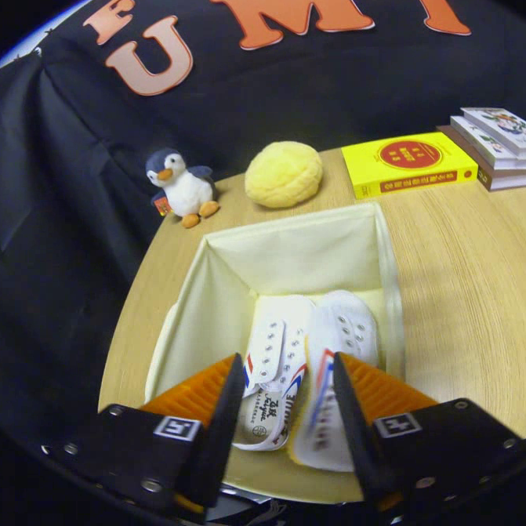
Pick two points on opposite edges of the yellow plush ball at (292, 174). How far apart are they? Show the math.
True size ≈ 15.1 cm
Opposite edges: (245, 174), (321, 174)
Size in the image = 321 − 245 = 76 px
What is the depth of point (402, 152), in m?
0.483
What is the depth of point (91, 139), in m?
0.698
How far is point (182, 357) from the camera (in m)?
0.215
